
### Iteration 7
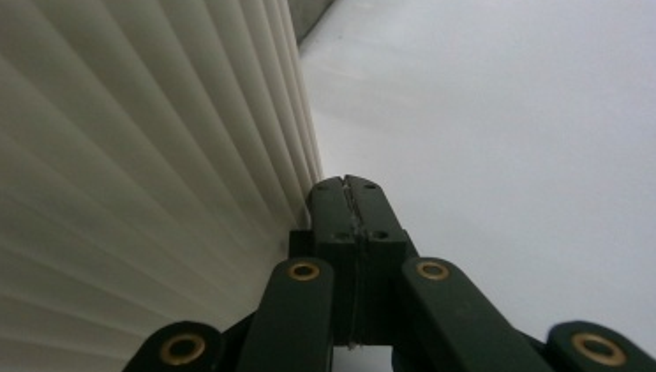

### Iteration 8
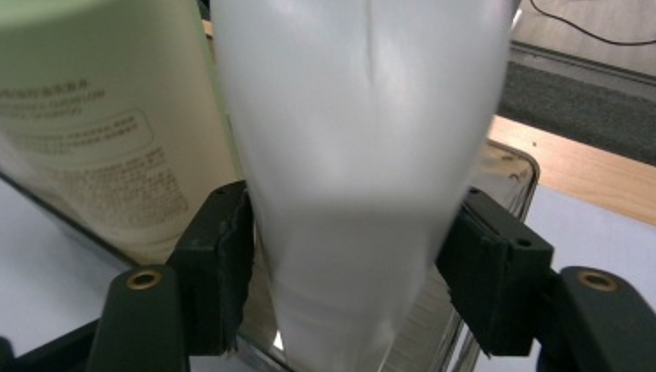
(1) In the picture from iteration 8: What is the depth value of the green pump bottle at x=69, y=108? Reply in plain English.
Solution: The z-distance from the camera to the green pump bottle at x=69, y=108 is 105 mm.
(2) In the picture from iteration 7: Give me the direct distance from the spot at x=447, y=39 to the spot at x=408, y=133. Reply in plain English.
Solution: The distance separating the spot at x=447, y=39 and the spot at x=408, y=133 is roughly 50 mm.
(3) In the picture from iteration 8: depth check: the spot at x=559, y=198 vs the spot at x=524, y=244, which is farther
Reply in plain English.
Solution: Comparing how far the spot at x=559, y=198 and the spot at x=524, y=244 are from the camera, the farther is the spot at x=559, y=198.
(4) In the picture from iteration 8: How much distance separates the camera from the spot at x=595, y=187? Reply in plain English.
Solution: In camera coordinates, the spot at x=595, y=187 has a depth of 307 mm.
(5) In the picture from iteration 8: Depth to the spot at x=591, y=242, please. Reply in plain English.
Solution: The spot at x=591, y=242 sits 259 mm from the camera.
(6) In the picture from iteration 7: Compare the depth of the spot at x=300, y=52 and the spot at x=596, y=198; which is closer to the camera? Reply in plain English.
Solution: Comparing the spot at x=300, y=52 with the spot at x=596, y=198, the nearer to the camera is the spot at x=596, y=198.
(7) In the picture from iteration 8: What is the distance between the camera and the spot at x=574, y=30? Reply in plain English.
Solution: From the lens, the spot at x=574, y=30 is about 1474 mm away.
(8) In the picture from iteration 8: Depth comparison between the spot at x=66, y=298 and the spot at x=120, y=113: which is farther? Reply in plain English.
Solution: As for the spot at x=66, y=298 and the spot at x=120, y=113, the farther away is the spot at x=66, y=298.
